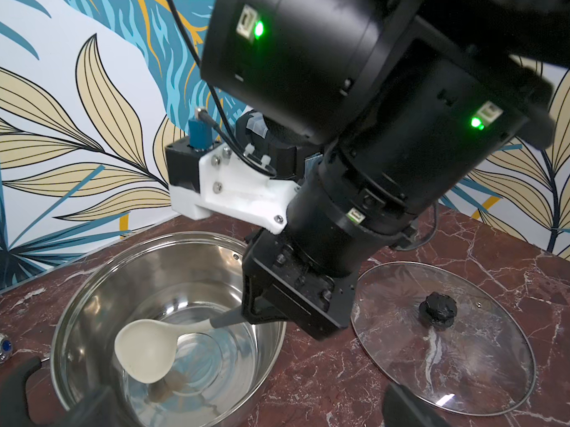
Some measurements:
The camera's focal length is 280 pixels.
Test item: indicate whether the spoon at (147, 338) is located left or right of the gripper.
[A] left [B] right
A
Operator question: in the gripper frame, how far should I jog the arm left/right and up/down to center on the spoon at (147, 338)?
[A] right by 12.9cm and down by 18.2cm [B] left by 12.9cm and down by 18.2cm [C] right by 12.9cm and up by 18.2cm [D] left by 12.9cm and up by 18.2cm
B
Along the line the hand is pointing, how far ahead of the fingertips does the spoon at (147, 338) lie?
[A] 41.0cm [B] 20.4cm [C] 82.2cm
B
